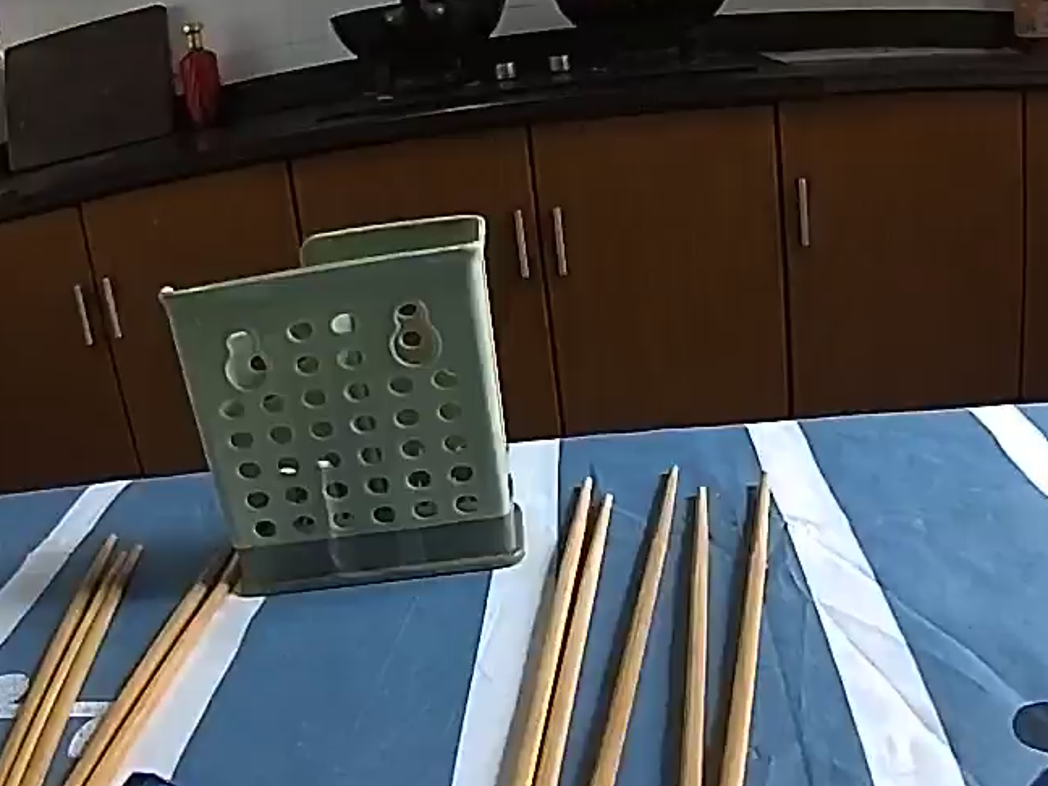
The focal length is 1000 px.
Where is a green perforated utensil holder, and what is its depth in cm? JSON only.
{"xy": [348, 406], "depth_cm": 39.2}
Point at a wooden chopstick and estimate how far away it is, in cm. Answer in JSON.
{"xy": [654, 566], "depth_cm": 41.0}
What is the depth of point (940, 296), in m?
1.55
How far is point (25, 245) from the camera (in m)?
1.44
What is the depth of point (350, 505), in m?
0.41
